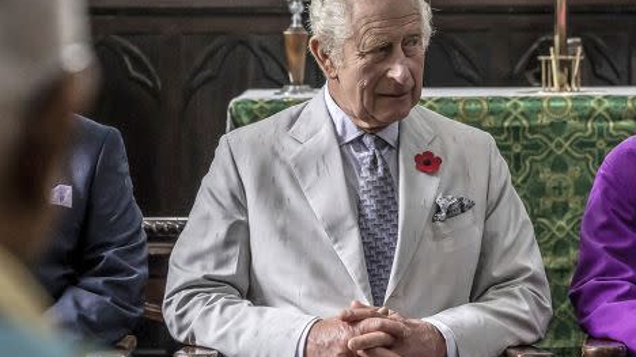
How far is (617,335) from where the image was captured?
146 inches

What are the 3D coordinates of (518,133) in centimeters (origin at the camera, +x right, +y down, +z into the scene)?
(64, -14, 464)

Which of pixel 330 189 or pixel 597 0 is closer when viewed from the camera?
pixel 330 189

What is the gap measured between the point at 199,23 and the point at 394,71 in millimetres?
3479

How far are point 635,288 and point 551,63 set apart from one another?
2.09 meters

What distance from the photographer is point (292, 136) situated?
4007 millimetres

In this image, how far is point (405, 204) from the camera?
12.7 ft

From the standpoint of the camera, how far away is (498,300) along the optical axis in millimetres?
3773

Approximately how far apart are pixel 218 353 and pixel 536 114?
59.2 inches

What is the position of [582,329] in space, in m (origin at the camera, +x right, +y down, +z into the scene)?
(0.74, 0.42, 4.06)

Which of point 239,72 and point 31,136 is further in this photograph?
point 239,72

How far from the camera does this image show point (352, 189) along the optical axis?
3.96m

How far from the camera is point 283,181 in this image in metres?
3.92

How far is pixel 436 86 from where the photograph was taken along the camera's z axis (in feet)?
24.1

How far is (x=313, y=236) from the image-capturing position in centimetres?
382

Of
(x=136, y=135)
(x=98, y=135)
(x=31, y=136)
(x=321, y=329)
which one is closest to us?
(x=31, y=136)

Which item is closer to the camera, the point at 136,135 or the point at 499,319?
the point at 499,319

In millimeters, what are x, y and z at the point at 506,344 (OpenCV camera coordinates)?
(479, 422, 3685)

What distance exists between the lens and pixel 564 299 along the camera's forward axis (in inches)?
175

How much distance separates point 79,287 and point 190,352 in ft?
1.69

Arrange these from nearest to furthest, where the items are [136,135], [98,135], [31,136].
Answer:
[31,136]
[98,135]
[136,135]

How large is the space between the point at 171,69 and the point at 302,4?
3.88 ft

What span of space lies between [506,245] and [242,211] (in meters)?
0.71
